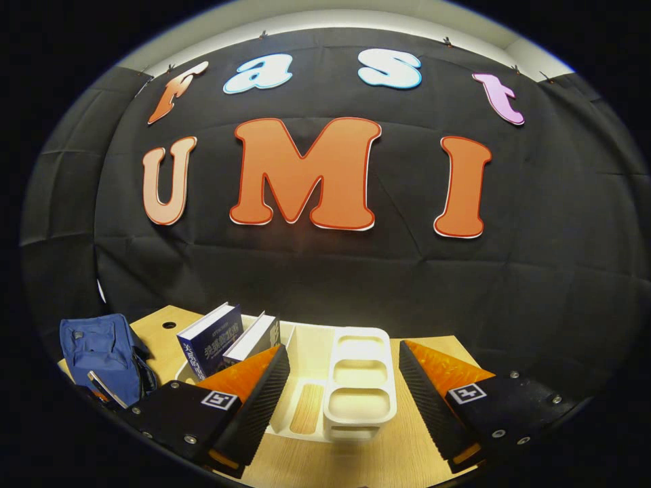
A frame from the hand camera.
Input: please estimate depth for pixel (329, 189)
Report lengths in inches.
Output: 17.7
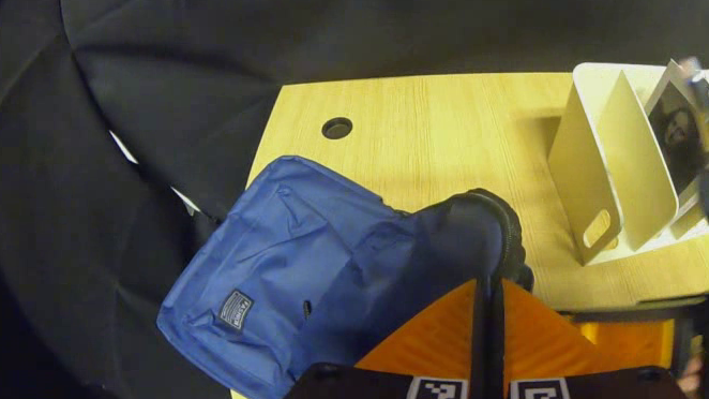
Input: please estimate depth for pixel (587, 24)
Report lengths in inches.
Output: 17.2
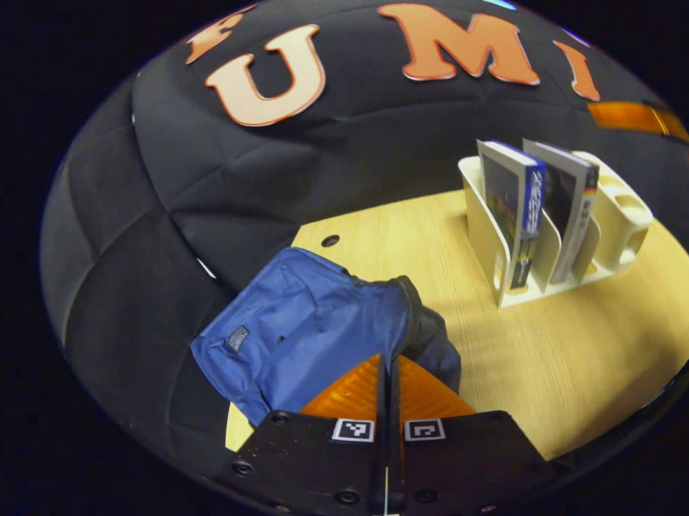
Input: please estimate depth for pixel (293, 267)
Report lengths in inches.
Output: 16.5
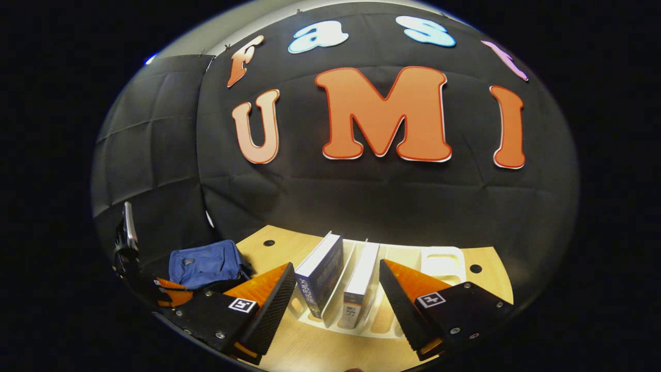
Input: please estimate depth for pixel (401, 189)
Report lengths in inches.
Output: 17.5
